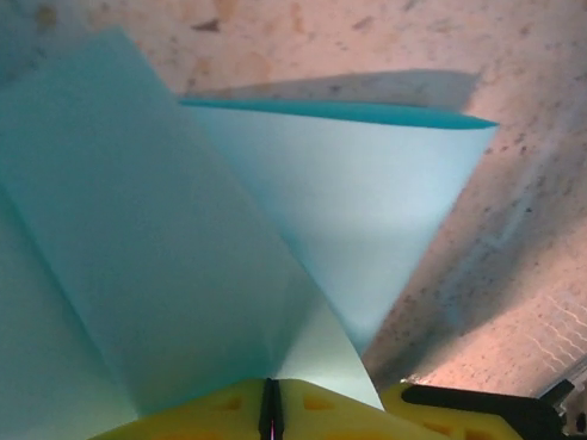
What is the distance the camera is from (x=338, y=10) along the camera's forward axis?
58 mm

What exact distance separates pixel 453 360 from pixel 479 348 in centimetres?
1.9

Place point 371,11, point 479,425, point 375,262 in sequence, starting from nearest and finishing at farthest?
point 371,11 → point 375,262 → point 479,425

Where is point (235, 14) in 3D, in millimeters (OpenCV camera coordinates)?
(-6, -22, 51)

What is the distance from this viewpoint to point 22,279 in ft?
0.166

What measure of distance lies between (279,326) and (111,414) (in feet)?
0.101

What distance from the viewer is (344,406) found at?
0.248ft

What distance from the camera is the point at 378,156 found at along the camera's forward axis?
0.247 ft

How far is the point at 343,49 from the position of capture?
6.3 centimetres

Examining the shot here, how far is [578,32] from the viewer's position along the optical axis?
9.7 centimetres

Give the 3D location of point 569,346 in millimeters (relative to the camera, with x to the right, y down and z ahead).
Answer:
(203, 93, 350)

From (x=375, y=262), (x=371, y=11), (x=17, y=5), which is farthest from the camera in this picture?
(x=375, y=262)

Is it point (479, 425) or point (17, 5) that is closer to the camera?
point (17, 5)

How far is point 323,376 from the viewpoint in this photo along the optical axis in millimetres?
100

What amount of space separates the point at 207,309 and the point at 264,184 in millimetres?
21

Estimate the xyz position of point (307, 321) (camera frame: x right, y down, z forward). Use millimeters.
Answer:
(2, 19, 86)

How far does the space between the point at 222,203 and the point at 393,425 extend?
0.042m

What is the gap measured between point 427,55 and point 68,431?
7.8 centimetres

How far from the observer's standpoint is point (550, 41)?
3.65 inches

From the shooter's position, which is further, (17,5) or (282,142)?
(282,142)

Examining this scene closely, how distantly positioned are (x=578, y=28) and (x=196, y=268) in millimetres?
90

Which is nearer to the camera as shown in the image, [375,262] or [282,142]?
[282,142]

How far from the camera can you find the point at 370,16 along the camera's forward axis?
6.2cm
